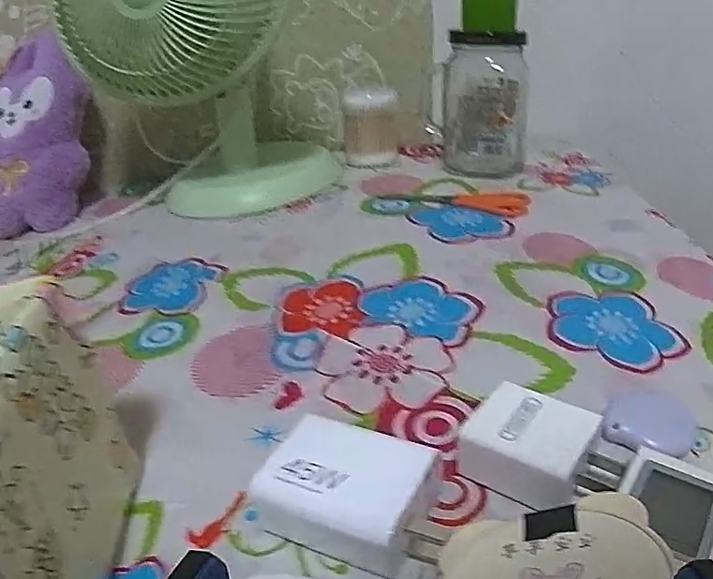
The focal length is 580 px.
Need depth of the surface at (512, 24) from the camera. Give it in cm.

approximately 47.2 centimeters

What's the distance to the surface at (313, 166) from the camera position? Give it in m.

approximately 0.534 meters

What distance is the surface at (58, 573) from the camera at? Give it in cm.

approximately 14.6 centimeters

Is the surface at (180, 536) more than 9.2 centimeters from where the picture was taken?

yes

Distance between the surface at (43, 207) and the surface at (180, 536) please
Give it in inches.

approximately 18.3 inches

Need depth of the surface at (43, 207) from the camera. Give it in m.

approximately 0.539 meters

